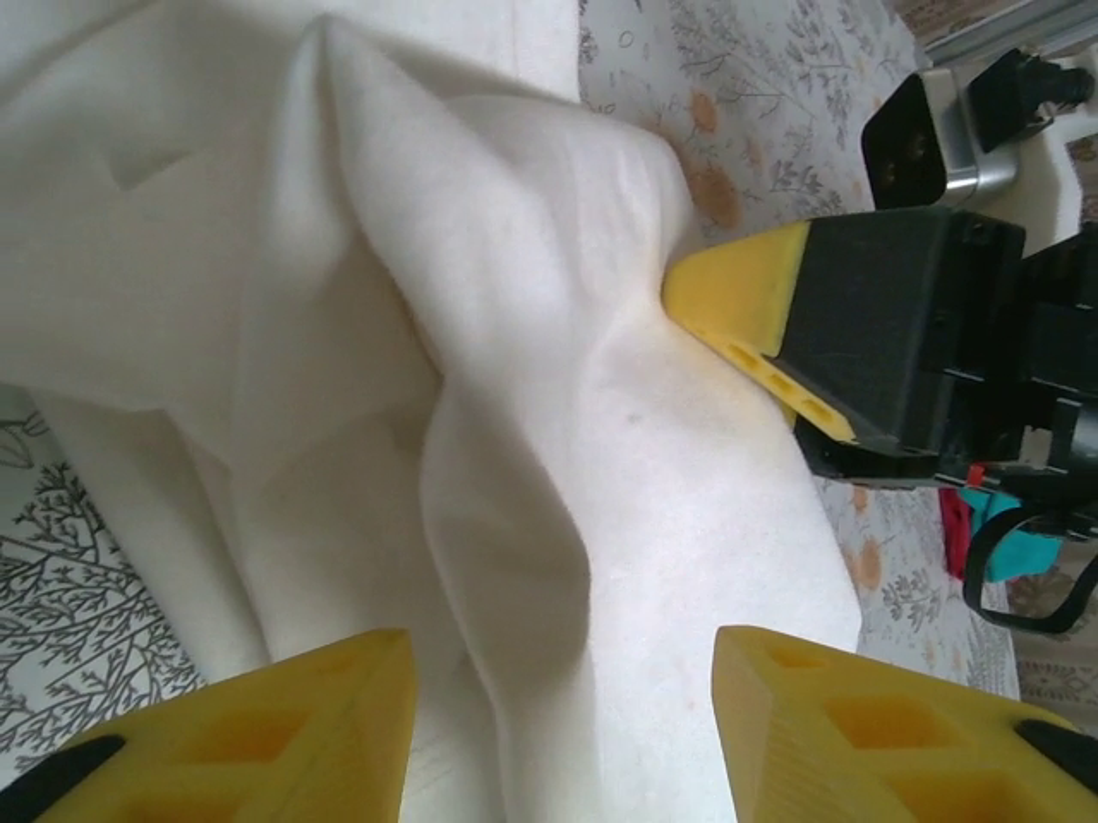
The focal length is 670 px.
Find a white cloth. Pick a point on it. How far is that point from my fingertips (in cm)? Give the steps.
Where the fingertips would meet: at (567, 657), depth ≈ 9.4 cm
White cloth: at (234, 227), depth ≈ 13.5 cm
Forward = object depth - fingertip depth = 13.5 - 9.4 = 4.1 cm
Right of the fingertips ≈ -6.7 cm
Down from the fingertips ≈ -7.2 cm
Total distance = sqrt(forward^2 + right^2 + down^2) = sqrt(4.1^2 + (-6.7)^2 + (-7.2)^2) = 10.7 cm
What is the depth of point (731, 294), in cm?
16.8
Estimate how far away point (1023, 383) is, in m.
0.152
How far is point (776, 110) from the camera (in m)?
0.357
